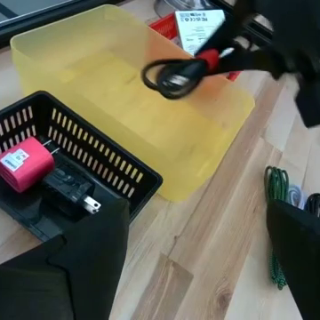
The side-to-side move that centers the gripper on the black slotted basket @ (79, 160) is 4.5 inches to the left.
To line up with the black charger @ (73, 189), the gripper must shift left.
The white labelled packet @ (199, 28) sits 17.0 inches from the gripper's fingertips.
